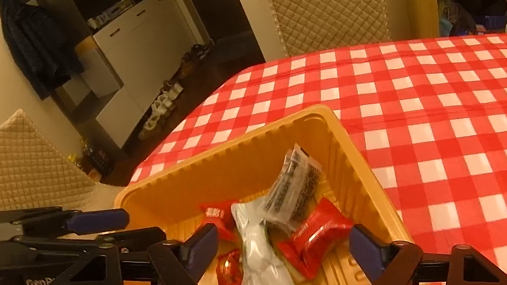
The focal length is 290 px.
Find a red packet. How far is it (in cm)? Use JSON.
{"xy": [326, 226], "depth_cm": 23.4}
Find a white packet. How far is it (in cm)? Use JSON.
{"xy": [266, 284], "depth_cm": 22.6}
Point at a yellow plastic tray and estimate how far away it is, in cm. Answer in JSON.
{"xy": [239, 169], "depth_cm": 31.3}
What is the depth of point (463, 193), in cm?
24.3
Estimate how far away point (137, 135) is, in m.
2.11
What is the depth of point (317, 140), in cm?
30.2
